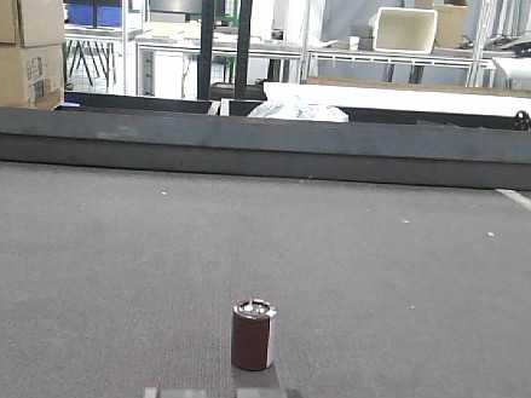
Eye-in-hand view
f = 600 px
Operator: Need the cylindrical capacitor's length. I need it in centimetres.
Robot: Around 5.0 centimeters, longest side.
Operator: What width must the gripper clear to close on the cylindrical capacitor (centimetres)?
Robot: That'd be about 2.8 centimeters.
